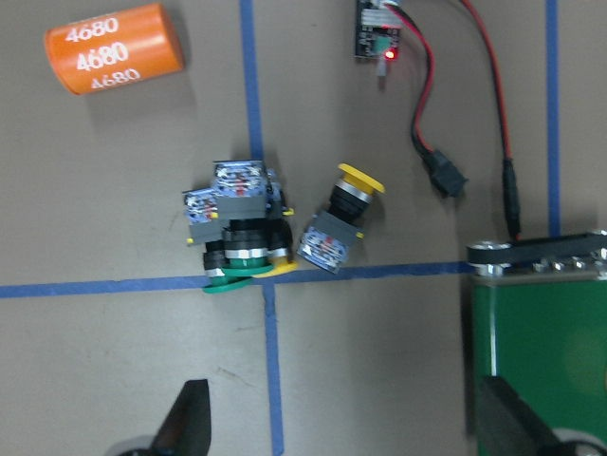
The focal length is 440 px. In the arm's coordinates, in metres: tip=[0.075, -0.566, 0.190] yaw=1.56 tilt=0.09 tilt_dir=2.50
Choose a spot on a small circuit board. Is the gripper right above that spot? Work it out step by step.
Small circuit board: at (379, 28)
Where the gripper would land: (310, 290)
Error right in the picture: about 0.057 m
Error up in the picture: about 0.204 m
Picture right, in the arm's axes = (cos(yaw), sin(yaw)) = (cos(1.56), sin(1.56)) = (0.011, 1.000)
Picture up, in the arm's axes = (-sin(yaw), cos(yaw)) = (-1.000, 0.011)
Move = error right * picture right + error up * picture up = 0.057 * (0.011, 1.000) + 0.204 * (-1.000, 0.011) = (-0.203, 0.059) m
Target = tip + move = (0.075, -0.566) + (-0.203, 0.059) = (-0.128, -0.507) m
Length of the move = sqrt((-0.203)^2 + 0.059^2) = 0.211 m
Lined up (within 0.02 m)? 0.211 >= 0.02, so no
